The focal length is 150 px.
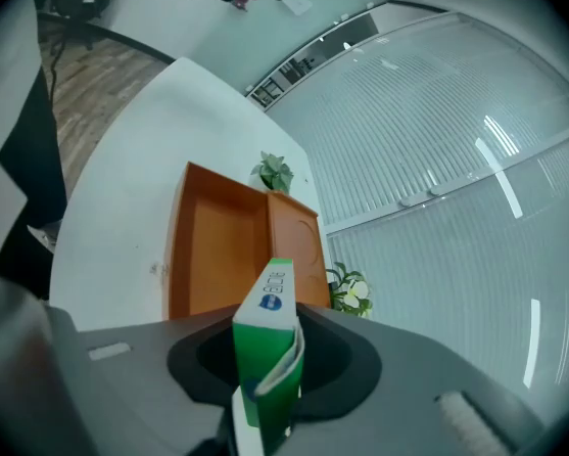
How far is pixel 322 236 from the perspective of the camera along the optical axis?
0.529 metres

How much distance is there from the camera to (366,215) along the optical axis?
1.564ft

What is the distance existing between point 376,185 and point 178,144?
55.9cm

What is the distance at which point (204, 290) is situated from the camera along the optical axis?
17.5 centimetres

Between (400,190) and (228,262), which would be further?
(400,190)

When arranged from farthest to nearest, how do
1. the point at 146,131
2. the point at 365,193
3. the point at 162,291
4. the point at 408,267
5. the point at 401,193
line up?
1. the point at 365,193
2. the point at 401,193
3. the point at 408,267
4. the point at 146,131
5. the point at 162,291

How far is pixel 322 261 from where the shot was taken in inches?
11.68

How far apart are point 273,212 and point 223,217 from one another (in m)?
0.079

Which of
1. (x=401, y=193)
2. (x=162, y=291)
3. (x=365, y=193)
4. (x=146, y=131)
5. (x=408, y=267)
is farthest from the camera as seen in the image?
(x=365, y=193)

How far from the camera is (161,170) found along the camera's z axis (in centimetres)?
17.4

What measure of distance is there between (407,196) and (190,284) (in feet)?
1.879

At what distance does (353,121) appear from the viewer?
0.567m

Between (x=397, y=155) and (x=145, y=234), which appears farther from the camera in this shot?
(x=397, y=155)

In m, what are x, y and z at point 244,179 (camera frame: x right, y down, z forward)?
(-0.081, -0.099, 0.300)

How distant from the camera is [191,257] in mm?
175

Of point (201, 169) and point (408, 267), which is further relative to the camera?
point (408, 267)

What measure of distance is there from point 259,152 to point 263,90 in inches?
85.69

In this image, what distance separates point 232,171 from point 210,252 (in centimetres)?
16.7

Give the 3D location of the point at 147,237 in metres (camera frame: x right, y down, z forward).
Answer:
(-0.160, 0.012, 0.143)

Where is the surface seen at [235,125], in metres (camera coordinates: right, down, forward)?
(-0.119, -0.254, 0.327)

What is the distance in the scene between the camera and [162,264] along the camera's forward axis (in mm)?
150

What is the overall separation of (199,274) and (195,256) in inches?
0.96

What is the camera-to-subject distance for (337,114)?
625mm
